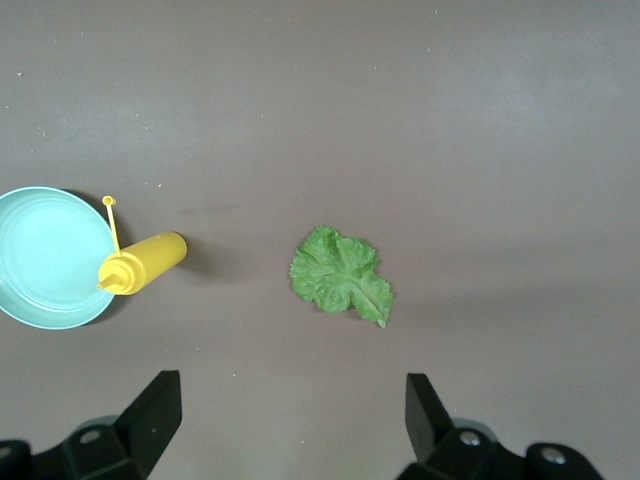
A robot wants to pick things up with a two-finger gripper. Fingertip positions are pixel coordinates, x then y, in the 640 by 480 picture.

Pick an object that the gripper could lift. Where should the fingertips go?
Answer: [[88, 258], [160, 284]]

